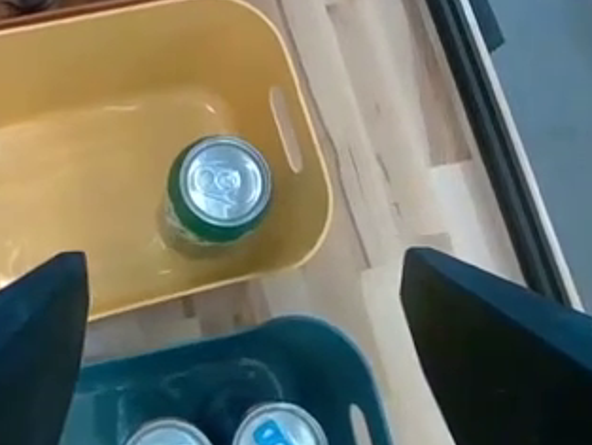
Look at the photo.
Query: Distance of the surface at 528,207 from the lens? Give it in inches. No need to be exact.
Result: It's about 21 inches away.
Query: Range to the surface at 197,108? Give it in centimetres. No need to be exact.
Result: Roughly 49 centimetres.
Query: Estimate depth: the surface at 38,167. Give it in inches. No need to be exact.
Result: Maybe 17 inches.
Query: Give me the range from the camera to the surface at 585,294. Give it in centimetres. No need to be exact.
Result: Looks like 153 centimetres.
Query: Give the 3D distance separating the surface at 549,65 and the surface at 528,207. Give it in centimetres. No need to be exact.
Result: I get 124 centimetres.
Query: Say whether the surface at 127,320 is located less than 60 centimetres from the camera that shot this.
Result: Yep
